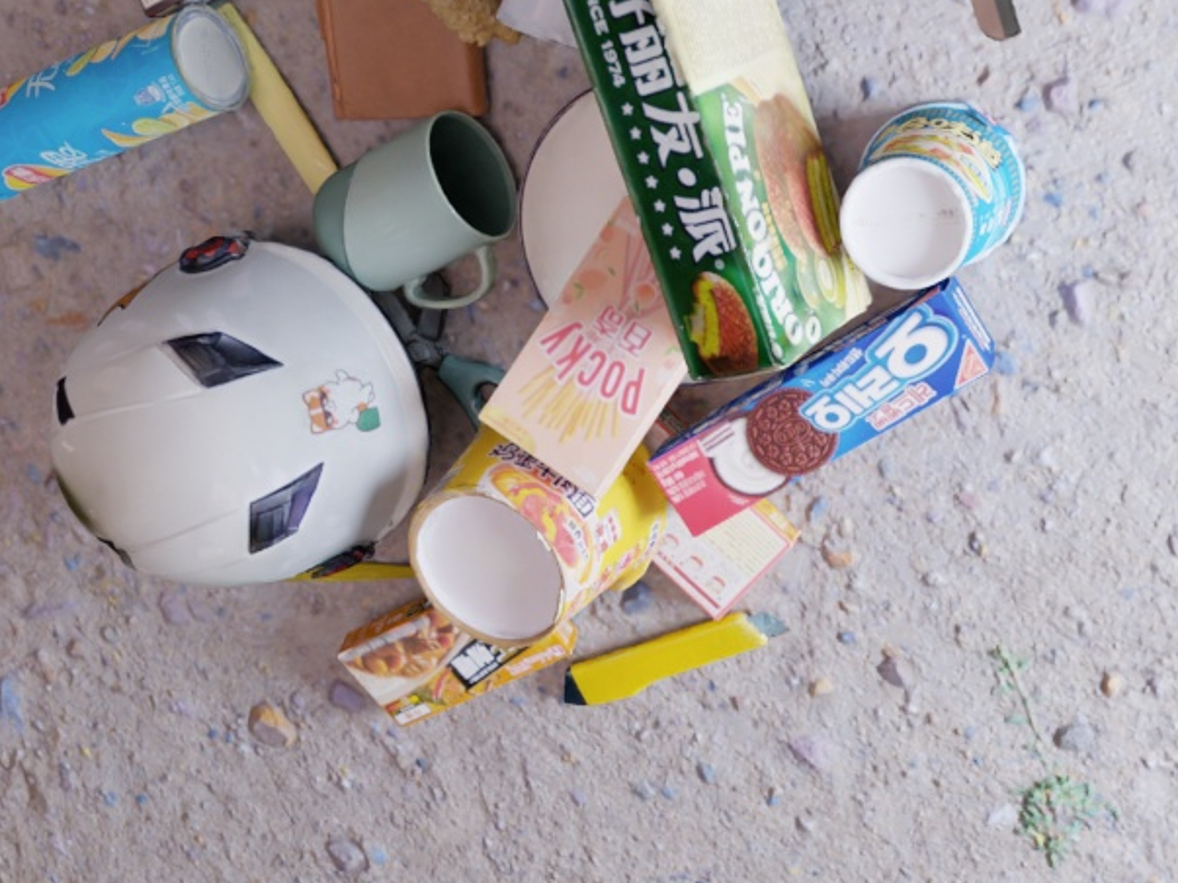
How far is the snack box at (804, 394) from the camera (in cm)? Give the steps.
Opposite edges: (664, 493), (980, 317)
True size parallel to the image plane ≈ 21.2 cm
Size in pixels = √((980 - 664)² + (493 - 317)²) = 362 px
Focal length ≈ 1790 px
Depth = focal length · true size / size in pixels = 1790 · 21.2 / 362 = 104.8 cm
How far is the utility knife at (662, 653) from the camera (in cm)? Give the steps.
Opposite edges: (563, 692), (784, 623)
True size parallel to the image plane ≈ 15.1 cm
Size in pixels = √((784 - 563)² + (692 - 623)²) = 232 px
Depth = focal length · true size / size in pixels = 1790 · 15.1 / 232 = 116.5 cm
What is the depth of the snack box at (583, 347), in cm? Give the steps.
Opposite edges: (632, 206), (486, 427)
True size parallel to the image plane ≈ 15.3 cm
Size in pixels = √((632 - 486)² + (427 - 206)²) = 265 px
Depth = focal length · true size / size in pixels = 1790 · 15.3 / 265 = 103.3 cm
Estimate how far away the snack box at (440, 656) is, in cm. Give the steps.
Opposite edges: (378, 705), (571, 623)
True size parallel to the image plane ≈ 14.1 cm
Size in pixels = √((571 - 378)² + (705 - 623)²) = 210 px
Depth = focal length · true size / size in pixels = 1790 · 14.1 / 210 = 120.2 cm
